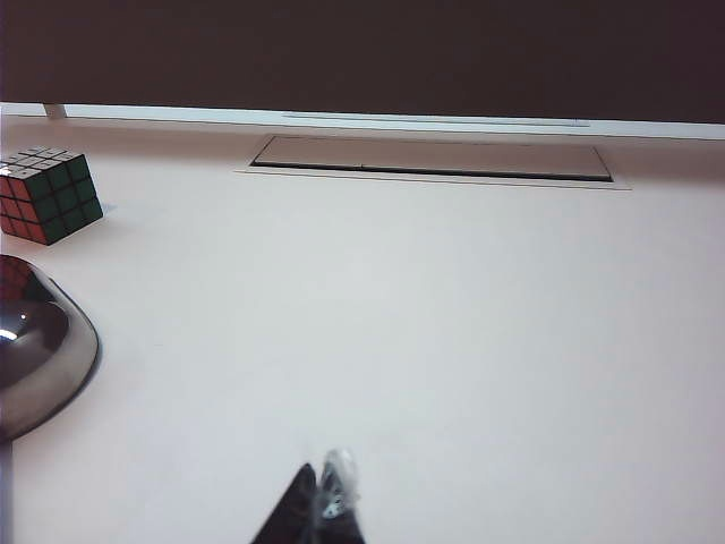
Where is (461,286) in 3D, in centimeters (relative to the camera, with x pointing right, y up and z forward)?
(6.6, -1.1, 36.7)

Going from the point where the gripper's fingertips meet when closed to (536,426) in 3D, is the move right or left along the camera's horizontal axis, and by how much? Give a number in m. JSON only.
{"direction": "right", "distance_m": 0.094}

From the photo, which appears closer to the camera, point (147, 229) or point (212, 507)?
point (212, 507)

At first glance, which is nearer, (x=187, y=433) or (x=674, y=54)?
(x=187, y=433)

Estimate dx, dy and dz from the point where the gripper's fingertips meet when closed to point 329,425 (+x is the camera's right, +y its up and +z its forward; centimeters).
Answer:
(-1.2, -4.3, 17.0)

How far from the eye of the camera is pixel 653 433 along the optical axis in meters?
0.260

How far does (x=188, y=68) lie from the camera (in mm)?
635

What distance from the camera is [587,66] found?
0.567m

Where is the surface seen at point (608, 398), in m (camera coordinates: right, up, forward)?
(0.129, -0.069, 0.279)

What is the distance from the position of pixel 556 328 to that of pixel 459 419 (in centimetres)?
10.3

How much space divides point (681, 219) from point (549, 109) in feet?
0.716

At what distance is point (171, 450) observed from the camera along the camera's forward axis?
0.255 m

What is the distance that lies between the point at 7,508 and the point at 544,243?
37.8 centimetres

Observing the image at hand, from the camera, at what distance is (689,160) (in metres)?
0.556

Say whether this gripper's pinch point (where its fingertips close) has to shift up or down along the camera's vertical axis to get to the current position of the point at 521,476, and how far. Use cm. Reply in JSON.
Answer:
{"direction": "down", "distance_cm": 5.9}

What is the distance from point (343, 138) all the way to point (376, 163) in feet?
0.291

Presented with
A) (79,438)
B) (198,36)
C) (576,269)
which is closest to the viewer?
(79,438)

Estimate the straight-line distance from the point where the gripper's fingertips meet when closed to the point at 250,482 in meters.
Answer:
0.163

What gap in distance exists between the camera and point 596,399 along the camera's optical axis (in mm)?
279

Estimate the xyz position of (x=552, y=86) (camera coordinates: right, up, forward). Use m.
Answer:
(0.207, 0.207, 0.585)

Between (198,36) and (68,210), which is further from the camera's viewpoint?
(198,36)

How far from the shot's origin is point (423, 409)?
274 mm

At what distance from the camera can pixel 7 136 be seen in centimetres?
64.6

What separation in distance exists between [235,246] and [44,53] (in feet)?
1.496

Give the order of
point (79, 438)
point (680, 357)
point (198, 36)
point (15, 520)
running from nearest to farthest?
point (15, 520)
point (79, 438)
point (680, 357)
point (198, 36)

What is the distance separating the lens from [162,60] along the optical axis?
0.634 meters

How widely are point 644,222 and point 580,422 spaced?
247 mm
